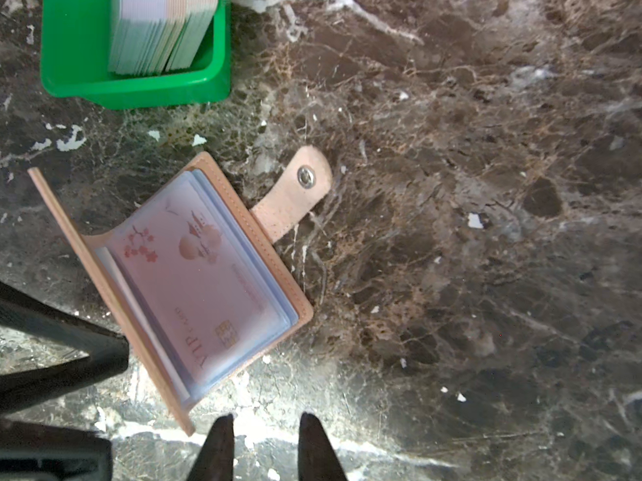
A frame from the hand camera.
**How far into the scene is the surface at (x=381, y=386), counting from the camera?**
17.3 centimeters

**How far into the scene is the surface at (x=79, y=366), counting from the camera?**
12.3 centimeters

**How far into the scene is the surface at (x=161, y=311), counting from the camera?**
16.2 centimeters

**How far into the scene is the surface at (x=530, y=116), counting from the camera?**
17.7 centimeters

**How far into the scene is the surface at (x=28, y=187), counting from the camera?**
18.3 centimeters

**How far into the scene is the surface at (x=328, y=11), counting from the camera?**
18.3 centimeters

